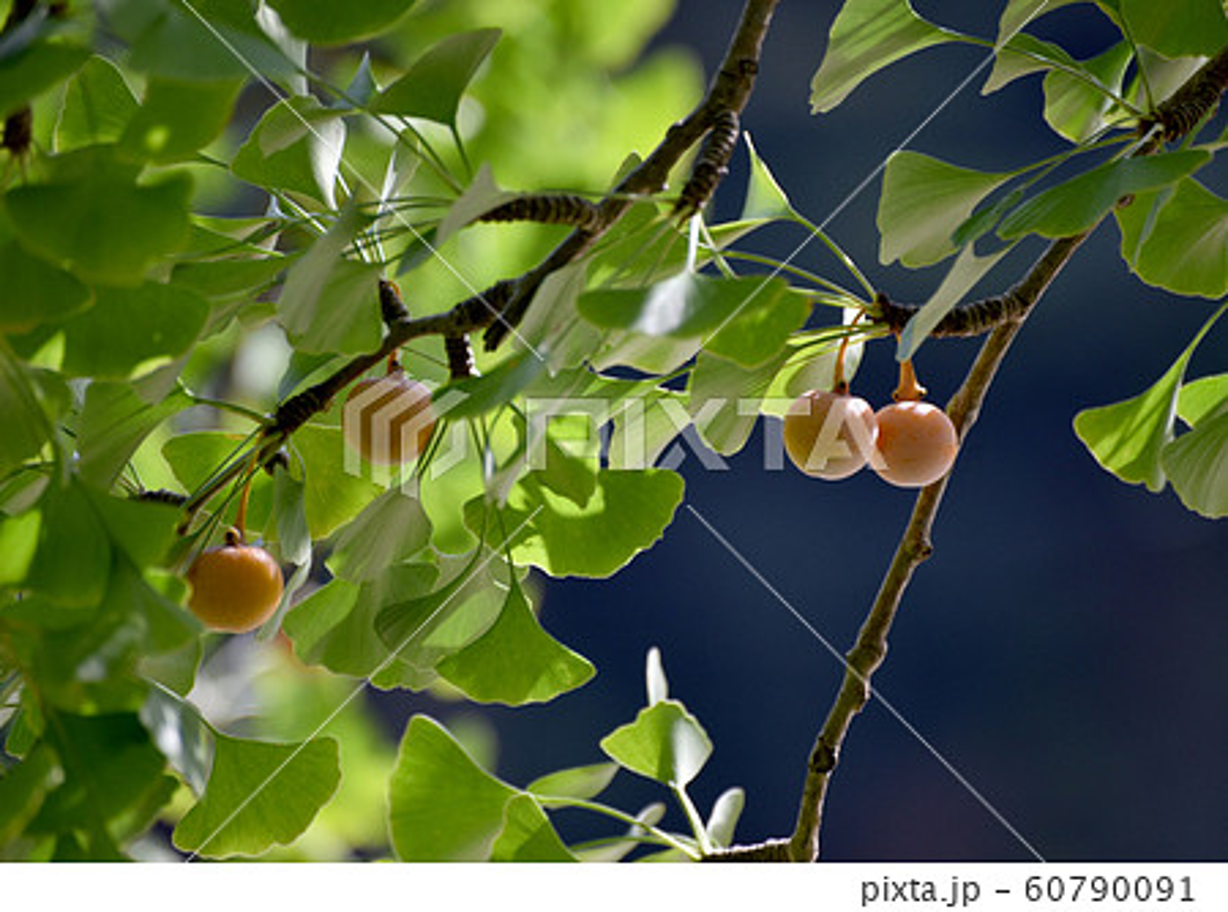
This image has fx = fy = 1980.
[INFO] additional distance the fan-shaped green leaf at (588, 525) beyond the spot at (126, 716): 14.8 cm
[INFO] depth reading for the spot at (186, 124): 47.5 cm
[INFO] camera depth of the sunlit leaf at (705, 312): 47.3 cm
